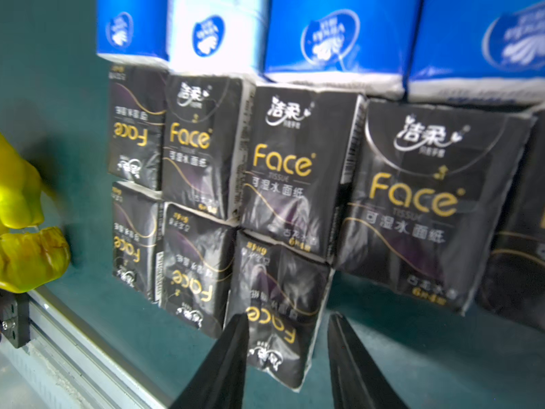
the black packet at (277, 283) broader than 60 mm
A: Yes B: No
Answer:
B
